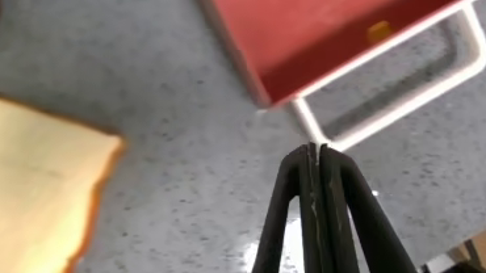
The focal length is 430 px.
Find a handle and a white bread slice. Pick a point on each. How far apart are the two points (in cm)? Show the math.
Handle: at (403, 106), depth ~ 30.9 cm
White bread slice: at (28, 162), depth ~ 28.5 cm
Offset across the image ~ 26.4 cm
Depth offset = 30.9 - 28.5 = 2.4 cm
Total distance = sqrt(offset across the image**2 + depth offset**2) = sqrt(26.4**2 + 2.4**2) = 26.5 cm
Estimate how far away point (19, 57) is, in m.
0.296
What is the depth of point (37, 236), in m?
0.290
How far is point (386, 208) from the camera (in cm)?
35.0
